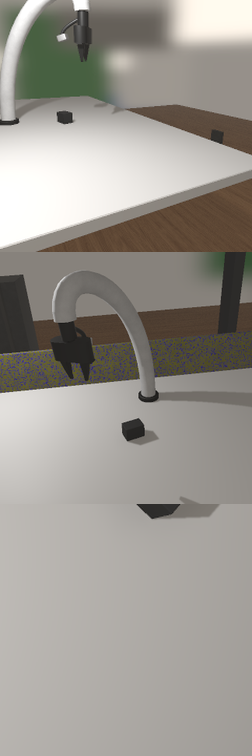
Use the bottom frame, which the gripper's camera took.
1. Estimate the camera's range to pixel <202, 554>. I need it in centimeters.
It's roughly 39.0 cm from the lens.
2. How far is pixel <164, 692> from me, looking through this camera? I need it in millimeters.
Estimated at 408 mm.
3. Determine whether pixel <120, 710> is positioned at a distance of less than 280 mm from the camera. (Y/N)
N
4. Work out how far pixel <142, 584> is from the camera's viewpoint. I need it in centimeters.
Looks like 38.2 cm.
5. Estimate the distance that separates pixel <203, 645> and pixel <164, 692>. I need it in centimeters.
Roughly 5.8 cm in a straight line.
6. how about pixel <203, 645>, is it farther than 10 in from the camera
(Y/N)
Y
